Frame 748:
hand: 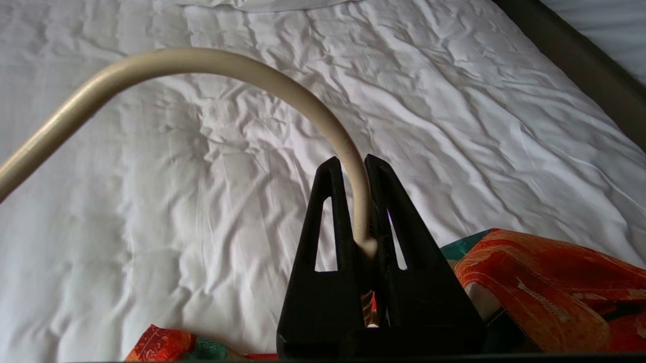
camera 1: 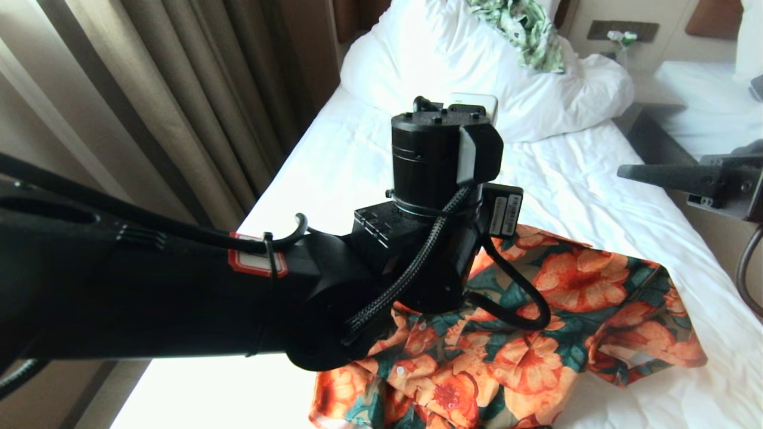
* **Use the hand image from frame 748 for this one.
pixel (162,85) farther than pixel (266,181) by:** 9.9 centimetres
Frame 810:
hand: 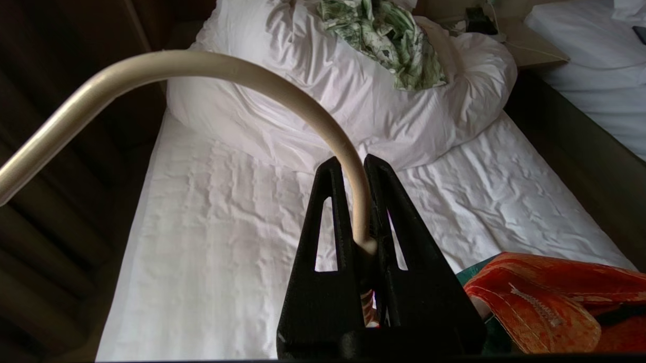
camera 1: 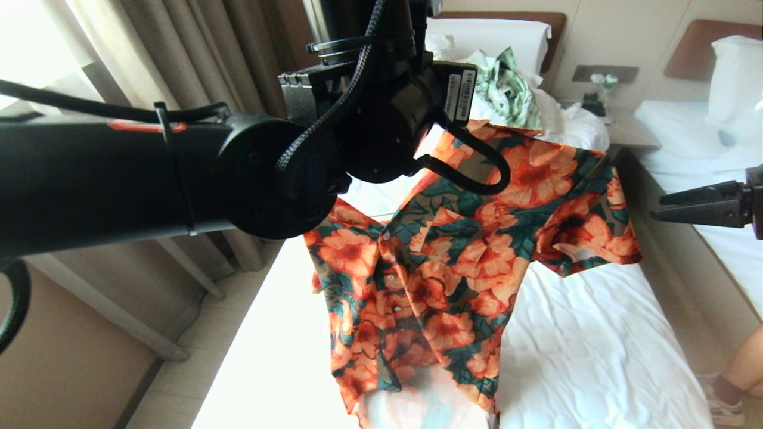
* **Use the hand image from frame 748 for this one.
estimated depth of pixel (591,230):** 46.5 centimetres
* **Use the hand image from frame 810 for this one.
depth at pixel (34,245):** 125.6 centimetres
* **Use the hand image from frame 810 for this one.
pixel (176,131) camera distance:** 120.3 centimetres
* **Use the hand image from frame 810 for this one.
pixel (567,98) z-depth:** 160.3 centimetres
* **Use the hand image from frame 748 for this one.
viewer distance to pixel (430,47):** 67.9 centimetres
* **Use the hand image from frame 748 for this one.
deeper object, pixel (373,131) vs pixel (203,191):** pixel (373,131)
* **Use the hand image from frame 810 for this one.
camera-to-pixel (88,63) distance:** 178.9 centimetres
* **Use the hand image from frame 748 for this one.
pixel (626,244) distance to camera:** 45.5 centimetres
